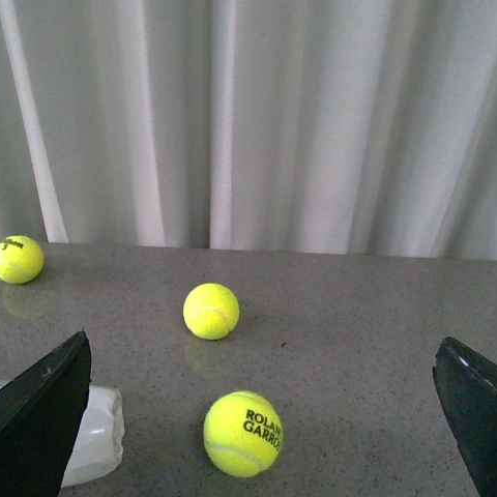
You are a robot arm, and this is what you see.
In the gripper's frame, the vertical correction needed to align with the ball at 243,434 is 9 in down.
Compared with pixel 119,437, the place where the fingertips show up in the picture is higher.
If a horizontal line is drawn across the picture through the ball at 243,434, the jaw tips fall above it.
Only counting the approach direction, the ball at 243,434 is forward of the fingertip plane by 5 in.
